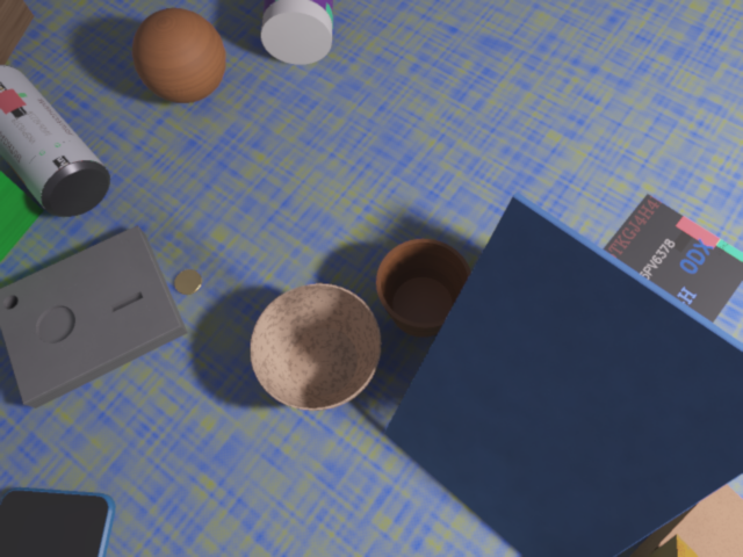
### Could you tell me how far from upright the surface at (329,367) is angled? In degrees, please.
90

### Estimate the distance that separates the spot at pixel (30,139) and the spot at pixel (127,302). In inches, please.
5

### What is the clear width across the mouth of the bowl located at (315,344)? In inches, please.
3

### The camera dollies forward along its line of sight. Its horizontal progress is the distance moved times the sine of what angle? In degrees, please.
23

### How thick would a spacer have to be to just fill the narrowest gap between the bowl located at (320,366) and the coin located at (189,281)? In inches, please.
3

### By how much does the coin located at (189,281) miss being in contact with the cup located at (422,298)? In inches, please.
5

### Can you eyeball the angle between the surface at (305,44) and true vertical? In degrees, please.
0

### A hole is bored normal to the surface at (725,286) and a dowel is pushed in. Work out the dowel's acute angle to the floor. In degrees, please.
90

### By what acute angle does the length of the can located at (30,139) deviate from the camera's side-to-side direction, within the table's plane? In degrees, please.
47

